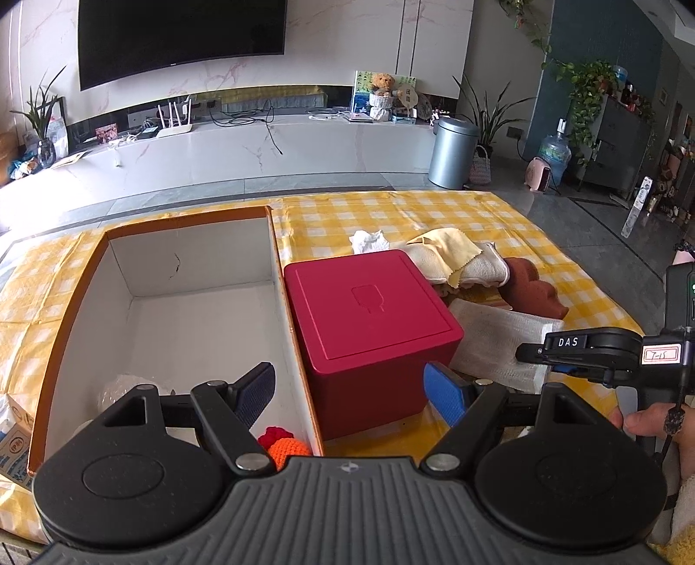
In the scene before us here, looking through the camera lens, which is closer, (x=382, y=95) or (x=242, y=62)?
(x=242, y=62)

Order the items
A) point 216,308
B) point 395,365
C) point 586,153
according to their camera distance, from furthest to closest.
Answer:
point 586,153, point 216,308, point 395,365

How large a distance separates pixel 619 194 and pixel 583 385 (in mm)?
3640

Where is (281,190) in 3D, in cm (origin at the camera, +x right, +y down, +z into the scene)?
(-33.3, -49.6, 154.8)

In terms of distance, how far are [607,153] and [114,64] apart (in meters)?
3.741

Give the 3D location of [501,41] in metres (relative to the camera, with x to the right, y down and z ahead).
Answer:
(1.076, -1.740, 1.577)

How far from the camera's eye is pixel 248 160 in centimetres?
156.5

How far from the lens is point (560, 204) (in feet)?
6.209

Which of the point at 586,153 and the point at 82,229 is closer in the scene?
the point at 82,229

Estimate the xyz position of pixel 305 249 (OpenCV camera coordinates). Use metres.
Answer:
(-0.064, -0.060, 0.483)

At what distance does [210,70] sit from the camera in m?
1.362

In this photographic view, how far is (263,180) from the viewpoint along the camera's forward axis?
5.348 feet

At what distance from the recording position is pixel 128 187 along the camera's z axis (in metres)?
1.423

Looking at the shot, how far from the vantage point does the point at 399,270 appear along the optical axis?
11.04 inches

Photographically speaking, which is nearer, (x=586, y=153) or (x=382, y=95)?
(x=382, y=95)

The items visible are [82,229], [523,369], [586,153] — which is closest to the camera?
[523,369]

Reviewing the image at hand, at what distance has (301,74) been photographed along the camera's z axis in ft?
5.043

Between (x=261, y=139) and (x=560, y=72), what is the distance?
7.552 ft

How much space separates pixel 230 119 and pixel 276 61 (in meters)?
0.418

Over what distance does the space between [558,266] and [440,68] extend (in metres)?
1.797

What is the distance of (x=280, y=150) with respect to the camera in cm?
158.0

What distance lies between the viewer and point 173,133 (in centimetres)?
136.2

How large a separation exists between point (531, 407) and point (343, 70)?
1982 millimetres
